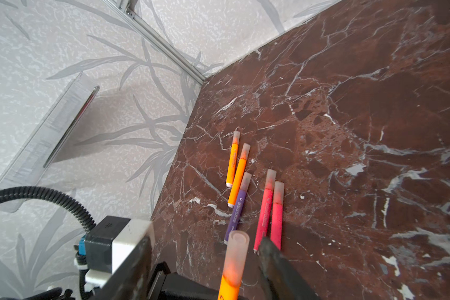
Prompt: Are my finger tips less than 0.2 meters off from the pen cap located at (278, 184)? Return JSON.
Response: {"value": false}

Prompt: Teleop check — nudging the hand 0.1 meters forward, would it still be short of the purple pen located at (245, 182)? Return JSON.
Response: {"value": true}

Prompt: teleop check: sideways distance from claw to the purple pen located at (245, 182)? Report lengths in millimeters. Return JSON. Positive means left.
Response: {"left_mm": -90}

